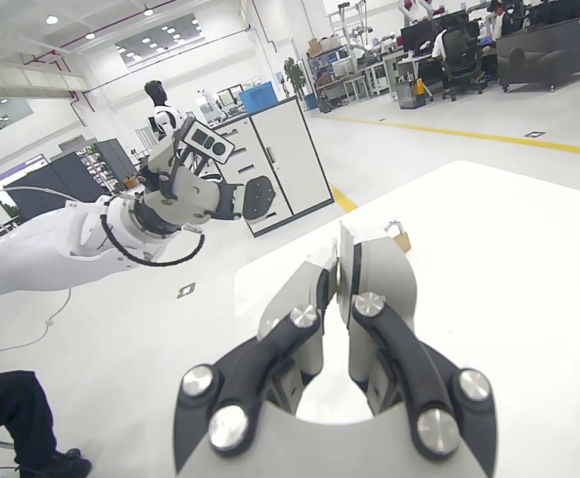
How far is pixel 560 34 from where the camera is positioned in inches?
92.62

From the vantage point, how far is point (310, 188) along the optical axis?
2.34 meters

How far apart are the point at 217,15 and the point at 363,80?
3.38 meters

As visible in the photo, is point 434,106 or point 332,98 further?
point 332,98

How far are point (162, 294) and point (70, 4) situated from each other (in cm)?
561.1

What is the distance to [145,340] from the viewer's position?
6.496 ft

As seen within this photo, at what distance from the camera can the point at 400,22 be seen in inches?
216.63

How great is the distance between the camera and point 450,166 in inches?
24.24

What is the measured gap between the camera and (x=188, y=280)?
8.103 ft

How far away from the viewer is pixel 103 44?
5709 millimetres

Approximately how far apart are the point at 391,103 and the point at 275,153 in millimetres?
3752

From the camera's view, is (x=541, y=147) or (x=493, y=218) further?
(x=541, y=147)

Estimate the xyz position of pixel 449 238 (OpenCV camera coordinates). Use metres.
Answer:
(0.262, -0.002, 0.431)

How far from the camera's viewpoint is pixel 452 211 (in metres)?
0.48

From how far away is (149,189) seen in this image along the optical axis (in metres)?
0.34

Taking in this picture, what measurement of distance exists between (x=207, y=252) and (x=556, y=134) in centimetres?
310.7

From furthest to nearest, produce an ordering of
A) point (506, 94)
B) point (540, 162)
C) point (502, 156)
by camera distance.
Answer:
point (506, 94)
point (502, 156)
point (540, 162)

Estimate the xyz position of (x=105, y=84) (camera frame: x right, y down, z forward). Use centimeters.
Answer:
(-378.8, -318.2, 591.4)

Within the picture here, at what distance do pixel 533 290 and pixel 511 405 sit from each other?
0.15 m

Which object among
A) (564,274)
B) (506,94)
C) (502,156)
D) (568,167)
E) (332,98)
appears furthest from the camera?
(332,98)

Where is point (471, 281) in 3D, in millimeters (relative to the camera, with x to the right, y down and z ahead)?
(243, 57, 347)

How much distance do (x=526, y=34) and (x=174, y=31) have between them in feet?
20.51

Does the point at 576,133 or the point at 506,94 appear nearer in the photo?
the point at 576,133
